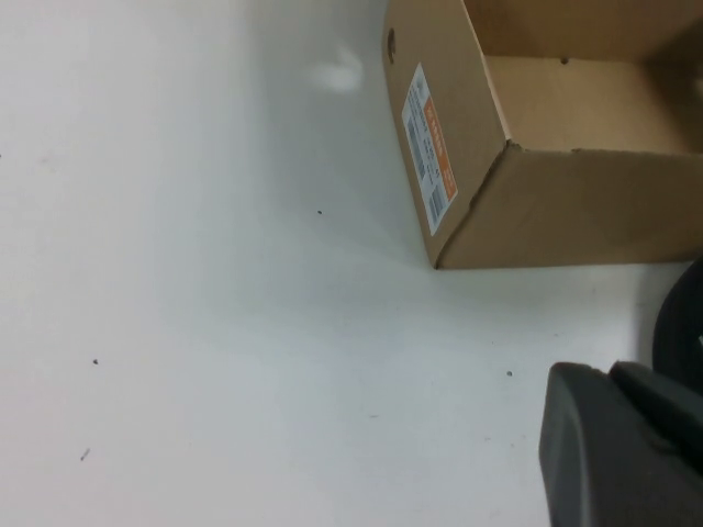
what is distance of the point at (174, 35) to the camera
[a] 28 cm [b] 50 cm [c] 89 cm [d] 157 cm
[b] 50 cm
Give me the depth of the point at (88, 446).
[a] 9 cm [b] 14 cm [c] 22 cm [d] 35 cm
[d] 35 cm
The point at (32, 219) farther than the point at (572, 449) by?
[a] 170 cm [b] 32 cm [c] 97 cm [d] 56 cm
[b] 32 cm
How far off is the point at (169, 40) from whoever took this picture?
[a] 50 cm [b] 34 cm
[a] 50 cm
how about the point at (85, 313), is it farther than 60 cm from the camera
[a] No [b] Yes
[a] No
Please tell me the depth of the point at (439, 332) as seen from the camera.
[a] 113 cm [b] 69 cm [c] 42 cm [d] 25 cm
[c] 42 cm
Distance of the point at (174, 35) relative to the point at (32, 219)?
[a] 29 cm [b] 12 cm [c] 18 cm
[c] 18 cm
